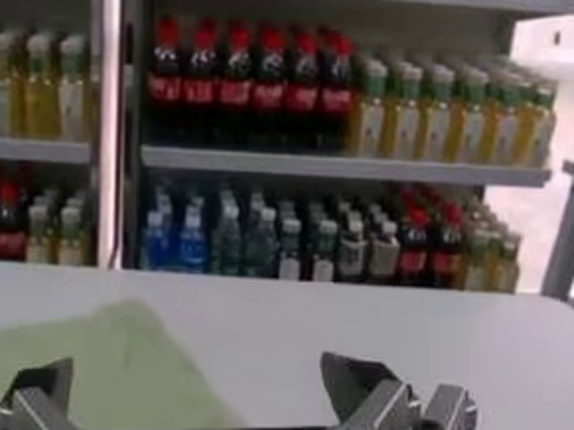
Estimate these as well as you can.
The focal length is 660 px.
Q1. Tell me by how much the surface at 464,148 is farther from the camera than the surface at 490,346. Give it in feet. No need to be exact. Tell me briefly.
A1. About 3 ft.

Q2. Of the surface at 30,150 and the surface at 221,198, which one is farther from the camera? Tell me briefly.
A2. The surface at 221,198 sits farther back.

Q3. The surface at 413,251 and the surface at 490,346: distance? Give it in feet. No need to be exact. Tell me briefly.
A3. 3 ft or so.

